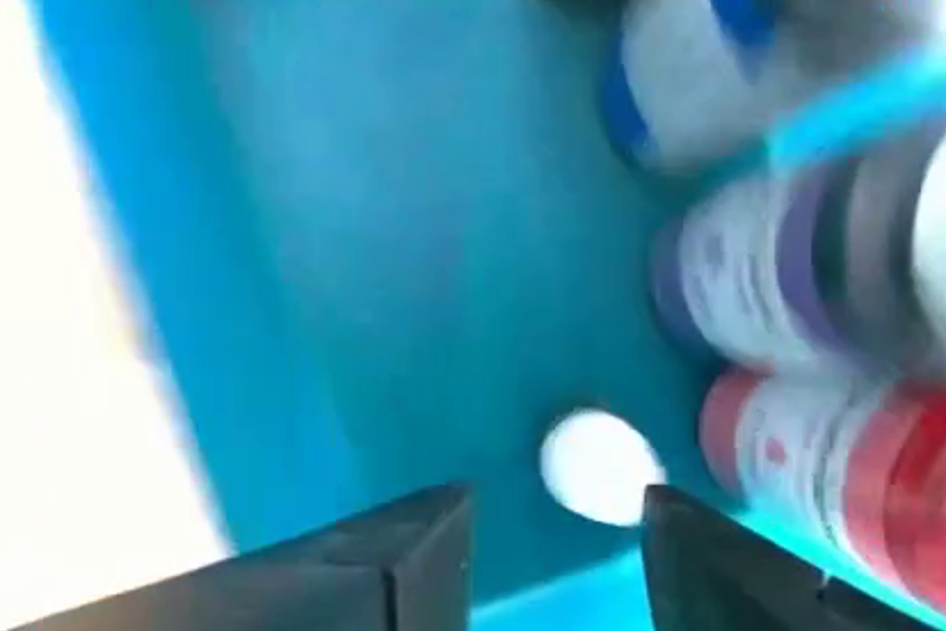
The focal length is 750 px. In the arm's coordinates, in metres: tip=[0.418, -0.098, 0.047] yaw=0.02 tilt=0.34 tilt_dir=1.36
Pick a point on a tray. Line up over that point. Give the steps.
Tray: at (551, 522)
Going straight down, the gripper lands at: (534, 479)
Error right in the image ≈ 0.005 m
Error up in the image ≈ -0.010 m
Image right, in the arm's axes = (cos(yaw), sin(yaw)) = (cos(0.02), sin(0.02)) = (1.000, 0.020)
Image up, in the arm's axes = (-sin(yaw), cos(yaw)) = (-0.020, 1.000)
Move = error right × image right + error up × image up = 0.005 × (1.000, 0.020) + (-0.010) × (-0.020, 1.000) = (0.005, -0.010) m
Target = tip + move = (0.418, -0.098) + (0.005, -0.010) = (0.423, -0.108) m
Length of the move = √(0.005² + (-0.010)²) = 0.011 m
Lined up already (within 0.02 m)? 0.011 < 0.02, so yes
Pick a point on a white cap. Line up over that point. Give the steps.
White cap: at (597, 462)
Going straight down, the gripper lands at: (534, 479)
Error right in the image ≈ 0.010 m
Error up in the image ≈ 0.005 m
Image right, in the arm's axes = (cos(yaw), sin(yaw)) = (cos(0.02), sin(0.02)) = (1.000, 0.020)
Image up, in the arm's axes = (-sin(yaw), cos(yaw)) = (-0.020, 1.000)
Move = error right × image right + error up × image up = 0.010 × (1.000, 0.020) + 0.005 × (-0.020, 1.000) = (0.010, 0.005) m
Target = tip + move = (0.418, -0.098) + (0.010, 0.005) = (0.428, -0.093) m
Length of the move = √(0.010² + 0.005²) = 0.011 m
Lined up already (within 0.02 m)? 0.011 < 0.02, so yes
